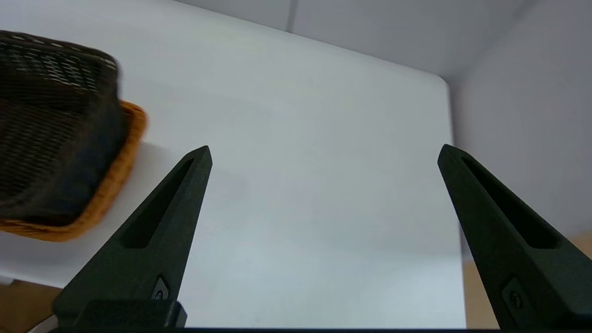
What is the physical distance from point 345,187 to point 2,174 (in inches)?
20.25

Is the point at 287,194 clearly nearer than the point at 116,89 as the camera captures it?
No

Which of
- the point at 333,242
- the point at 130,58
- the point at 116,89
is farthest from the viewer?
the point at 130,58

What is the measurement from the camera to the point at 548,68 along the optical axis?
42.8 centimetres

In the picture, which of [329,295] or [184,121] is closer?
[329,295]

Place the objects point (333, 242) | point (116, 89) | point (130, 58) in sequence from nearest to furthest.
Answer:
point (116, 89), point (333, 242), point (130, 58)

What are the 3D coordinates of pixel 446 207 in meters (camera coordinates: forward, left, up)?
(0.536, -0.269, -0.072)

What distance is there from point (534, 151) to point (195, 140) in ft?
1.715

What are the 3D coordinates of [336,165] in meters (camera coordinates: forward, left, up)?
(0.541, -0.073, 0.004)

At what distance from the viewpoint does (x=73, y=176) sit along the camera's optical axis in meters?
0.336

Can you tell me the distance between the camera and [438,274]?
0.473m

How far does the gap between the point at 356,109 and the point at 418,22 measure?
217 mm

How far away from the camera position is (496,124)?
503 millimetres

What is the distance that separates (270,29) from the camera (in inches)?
26.99

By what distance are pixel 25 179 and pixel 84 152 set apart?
172 mm

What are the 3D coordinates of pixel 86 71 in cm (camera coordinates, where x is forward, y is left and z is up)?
(40.3, 28.6, 13.0)

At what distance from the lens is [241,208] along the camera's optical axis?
47.5 centimetres

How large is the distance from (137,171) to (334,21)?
0.492 meters

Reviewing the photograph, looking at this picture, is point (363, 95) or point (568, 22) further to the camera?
point (363, 95)

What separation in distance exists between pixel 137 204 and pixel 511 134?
1.931ft

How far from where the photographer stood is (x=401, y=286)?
45.5 cm

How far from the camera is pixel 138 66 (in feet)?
1.895

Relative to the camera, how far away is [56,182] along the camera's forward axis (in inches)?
12.31
